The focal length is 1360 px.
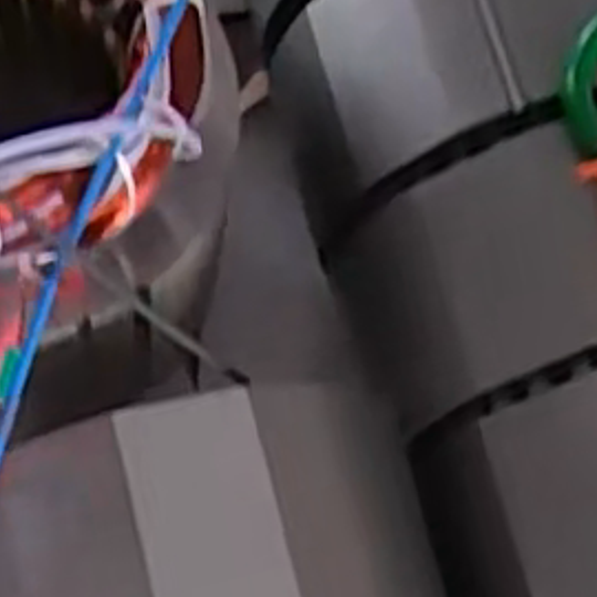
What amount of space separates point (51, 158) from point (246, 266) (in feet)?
0.656

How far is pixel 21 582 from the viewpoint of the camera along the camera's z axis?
38.0cm

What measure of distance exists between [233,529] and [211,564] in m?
0.012

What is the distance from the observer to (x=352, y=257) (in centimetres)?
46.4

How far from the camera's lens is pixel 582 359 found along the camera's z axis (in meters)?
0.419

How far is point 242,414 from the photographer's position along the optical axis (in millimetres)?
385

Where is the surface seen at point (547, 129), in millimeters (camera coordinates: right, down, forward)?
(77, -52, 437)

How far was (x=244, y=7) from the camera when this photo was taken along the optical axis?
60.2cm

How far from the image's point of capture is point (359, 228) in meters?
0.460

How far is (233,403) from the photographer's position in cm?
38.6

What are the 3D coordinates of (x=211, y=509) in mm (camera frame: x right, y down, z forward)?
(-24, 59, 378)

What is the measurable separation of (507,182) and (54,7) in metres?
0.157

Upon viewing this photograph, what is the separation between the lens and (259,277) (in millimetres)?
571

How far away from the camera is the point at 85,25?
1.464 feet

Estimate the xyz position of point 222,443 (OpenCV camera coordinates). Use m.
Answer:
(-0.022, 0.041, 0.383)
